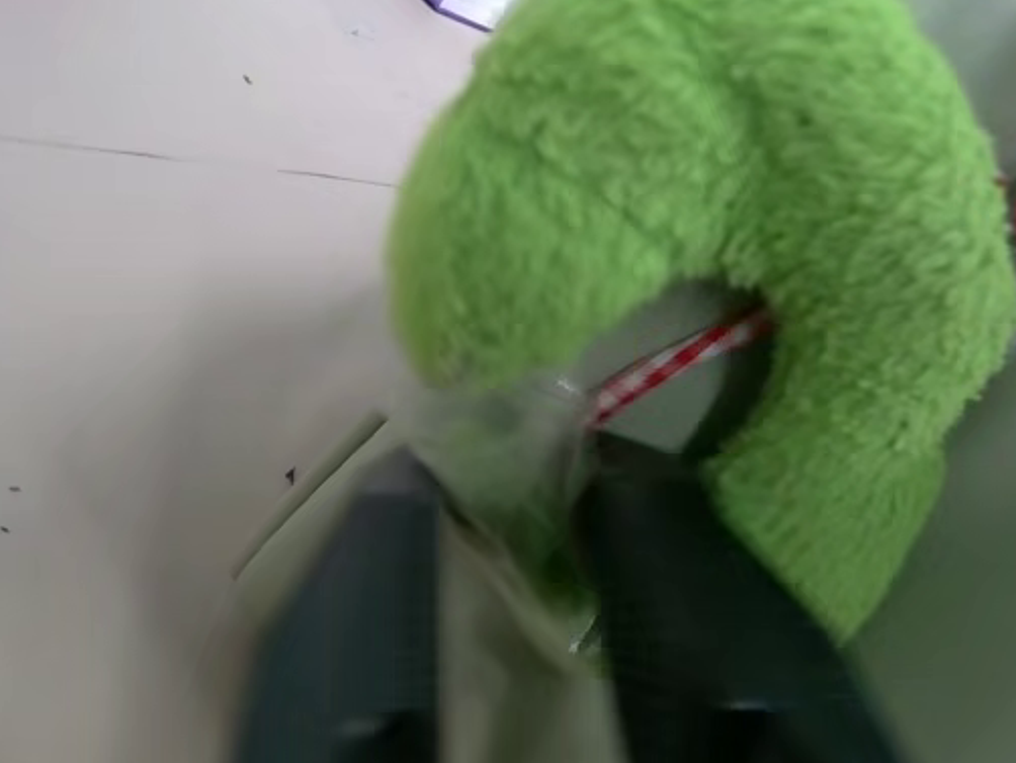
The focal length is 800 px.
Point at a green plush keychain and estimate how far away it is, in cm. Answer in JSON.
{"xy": [715, 106], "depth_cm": 6.9}
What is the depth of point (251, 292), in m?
0.22
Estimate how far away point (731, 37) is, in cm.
6.8
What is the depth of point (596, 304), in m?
0.07
